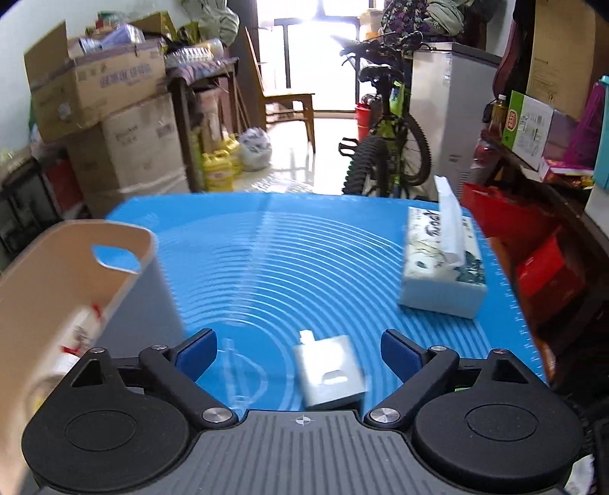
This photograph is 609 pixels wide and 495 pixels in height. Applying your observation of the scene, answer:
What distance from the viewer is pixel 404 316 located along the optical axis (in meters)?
0.287

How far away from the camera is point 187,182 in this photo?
117.0cm

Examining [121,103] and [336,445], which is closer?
[336,445]

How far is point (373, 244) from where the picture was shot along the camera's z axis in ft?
1.239

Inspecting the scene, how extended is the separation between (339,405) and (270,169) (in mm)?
1711

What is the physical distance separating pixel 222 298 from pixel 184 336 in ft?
0.231

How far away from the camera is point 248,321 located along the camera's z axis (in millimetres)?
291

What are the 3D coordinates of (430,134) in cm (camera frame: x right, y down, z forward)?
(65.8, -70.0, 126.6)

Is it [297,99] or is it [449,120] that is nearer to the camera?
[449,120]

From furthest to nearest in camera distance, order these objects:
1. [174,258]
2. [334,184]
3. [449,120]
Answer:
[334,184], [449,120], [174,258]

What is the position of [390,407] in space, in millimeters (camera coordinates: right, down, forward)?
(21, 34, 61)

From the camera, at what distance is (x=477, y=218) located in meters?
0.835

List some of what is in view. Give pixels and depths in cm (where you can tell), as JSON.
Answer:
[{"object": "tissue box", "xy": [441, 262]}, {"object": "blue mat", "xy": [305, 265], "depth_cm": 35.0}]

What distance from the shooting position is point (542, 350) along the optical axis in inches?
18.85

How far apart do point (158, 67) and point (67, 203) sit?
0.625 m

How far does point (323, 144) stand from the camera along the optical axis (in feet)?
6.759

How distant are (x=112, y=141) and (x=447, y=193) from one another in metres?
0.922

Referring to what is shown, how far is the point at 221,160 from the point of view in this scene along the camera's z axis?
135.3 centimetres
